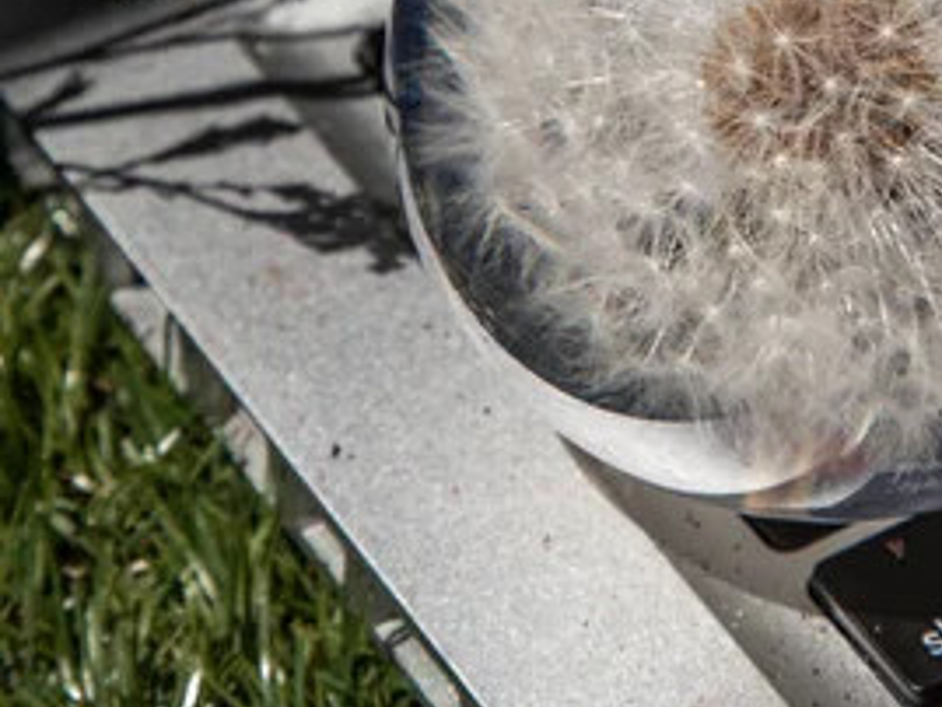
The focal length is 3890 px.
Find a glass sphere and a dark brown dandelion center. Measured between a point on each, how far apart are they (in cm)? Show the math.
Glass sphere: pixel (831, 82), depth: about 28.0 cm
Dark brown dandelion center: pixel (821, 75), depth: about 28.0 cm
Difference across the image: about 0.1 cm
Depth difference = 28.0 - 28.0 = 0.0 cm
Total distance = sqrt(difference across the image^2 + depth difference^2) = sqrt(0.1^2 + 0.0^2) = 0.1 cm
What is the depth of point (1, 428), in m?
0.34
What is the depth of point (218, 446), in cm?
33.4
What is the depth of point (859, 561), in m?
0.31
